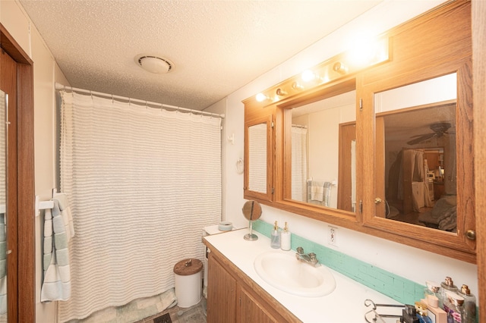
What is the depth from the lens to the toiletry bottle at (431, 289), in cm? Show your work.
Edges: (424, 289), (439, 291)
True span parallel to the image plane ≈ 6.0 cm
Span in the image = √((439 - 424)² + (291 - 289)²) = 15 px
Focal length ≈ 190 px
Depth = focal length · true span / span in the image = 190 · 6.0 / 15 = 76.0 cm
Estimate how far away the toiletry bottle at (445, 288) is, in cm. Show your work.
Edges: (457, 287), (441, 307)
True span parallel to the image plane ≈ 9.7 cm
Span in the image = √((457 - 441)² + (307 - 287)²) = 26 px
Depth = focal length · true span / span in the image = 190 · 9.7 / 26 = 70.9 cm
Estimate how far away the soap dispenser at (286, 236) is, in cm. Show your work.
Edges: (285, 221), (286, 251)
True span parallel to the image plane ≈ 22.5 cm
Span in the image = √((286 - 285)² + (251 - 221)²) = 30 px
Depth = focal length · true span / span in the image = 190 · 22.5 / 30 = 142.5 cm
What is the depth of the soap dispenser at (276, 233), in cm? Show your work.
Edges: (275, 220), (275, 248)
True span parallel to the image plane ≈ 22.5 cm
Span in the image = 248 - 220 = 28 px
Depth = focal length · true span / span in the image = 190 · 22.5 / 28 = 152.7 cm
